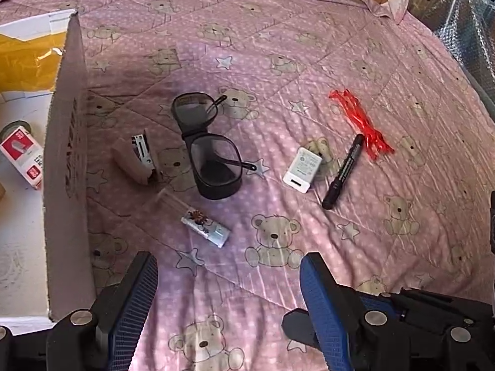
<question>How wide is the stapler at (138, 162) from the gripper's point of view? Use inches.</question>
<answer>1.6 inches</answer>
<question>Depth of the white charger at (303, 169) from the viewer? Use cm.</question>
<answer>33.4 centimeters</answer>
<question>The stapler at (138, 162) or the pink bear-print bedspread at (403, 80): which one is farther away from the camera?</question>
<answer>the pink bear-print bedspread</answer>
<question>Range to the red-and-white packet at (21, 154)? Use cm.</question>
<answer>27.7 centimeters</answer>
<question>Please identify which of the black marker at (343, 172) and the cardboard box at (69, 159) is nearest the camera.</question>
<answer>the cardboard box</answer>
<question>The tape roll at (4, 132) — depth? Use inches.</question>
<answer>11.8 inches</answer>
